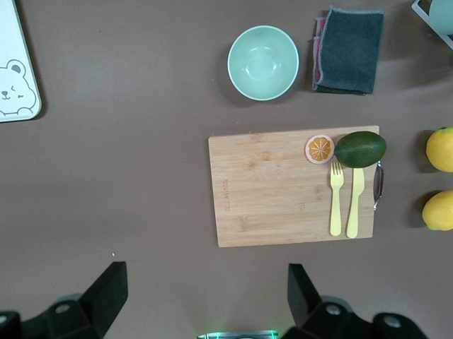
### How far are the fingers' ends from the cutting board located at column 272, row 195? (Unit: centimetres) Digits only.
40.9

### Work out where to send the fingers, relative to themselves, to reach the orange slice located at column 320, row 146. (Unit: centimetres) Digits only. Positive means right and up and forward.
(19.2, 6.4, 37.3)

### How far forward along the gripper's axis does the green bowl located at column 263, row 56 sit relative to the gripper's fingertips? (Unit: centimetres) Digits only.
35.5

